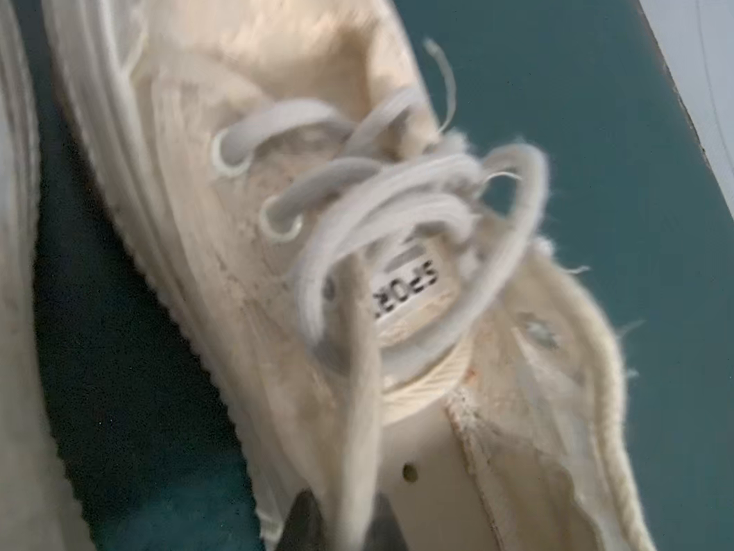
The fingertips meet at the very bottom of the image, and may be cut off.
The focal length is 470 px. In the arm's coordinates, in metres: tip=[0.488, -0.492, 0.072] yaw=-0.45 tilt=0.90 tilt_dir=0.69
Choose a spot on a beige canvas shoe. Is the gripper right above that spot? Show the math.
Beige canvas shoe: pixel (261, 33)
Going straight down, the gripper lands at: (269, 499)
Error right in the image ≈ -0.023 m
Error up in the image ≈ 0.112 m
Image right, in the arm's axes = (cos(yaw), sin(yaw)) = (cos(-0.45), sin(-0.45)) = (0.900, -0.435)
Image up, in the arm's axes = (-sin(yaw), cos(yaw)) = (0.435, 0.900)
Move = error right × image right + error up × image up = -0.023 × (0.900, -0.435) + 0.112 × (0.435, 0.900) = (0.028, 0.111) m
Goal = tip + move = (0.488, -0.492) + (0.028, 0.111) = (0.516, -0.381) m
Length of the move = √(0.028² + 0.111²) = 0.114 m
Lined up (within 0.02 m)? 0.114 ≥ 0.02, so no
